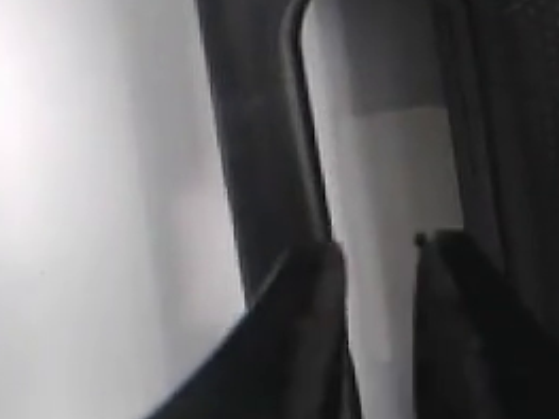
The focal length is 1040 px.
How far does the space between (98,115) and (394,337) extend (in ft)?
0.212

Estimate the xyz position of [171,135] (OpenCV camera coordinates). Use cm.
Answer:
(-1.8, -1.3, 18.1)

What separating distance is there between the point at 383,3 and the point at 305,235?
52mm

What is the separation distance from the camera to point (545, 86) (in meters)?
0.133

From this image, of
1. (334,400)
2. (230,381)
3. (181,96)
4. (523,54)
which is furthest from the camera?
(181,96)

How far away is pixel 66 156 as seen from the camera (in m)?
0.181

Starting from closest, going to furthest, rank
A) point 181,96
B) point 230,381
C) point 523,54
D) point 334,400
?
point 230,381 < point 334,400 < point 523,54 < point 181,96

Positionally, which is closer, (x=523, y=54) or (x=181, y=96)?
(x=523, y=54)

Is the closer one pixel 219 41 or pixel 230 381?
pixel 230 381

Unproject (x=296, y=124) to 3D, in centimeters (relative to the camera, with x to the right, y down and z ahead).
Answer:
(0.2, -1.2, 14.7)

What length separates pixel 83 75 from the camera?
179mm

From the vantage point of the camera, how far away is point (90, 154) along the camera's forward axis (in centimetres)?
18.1

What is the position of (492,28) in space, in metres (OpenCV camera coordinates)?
(0.028, -0.024, 0.136)

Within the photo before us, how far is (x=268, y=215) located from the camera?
148 mm

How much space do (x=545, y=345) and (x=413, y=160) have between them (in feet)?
0.314

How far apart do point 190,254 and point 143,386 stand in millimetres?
24

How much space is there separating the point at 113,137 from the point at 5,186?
0.063ft

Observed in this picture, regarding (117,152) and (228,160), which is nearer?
(228,160)

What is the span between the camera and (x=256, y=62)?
0.473 feet

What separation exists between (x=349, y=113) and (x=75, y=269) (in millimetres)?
53

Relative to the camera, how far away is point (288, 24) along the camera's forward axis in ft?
0.469

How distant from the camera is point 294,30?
0.473 ft

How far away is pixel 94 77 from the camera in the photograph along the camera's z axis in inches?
7.04
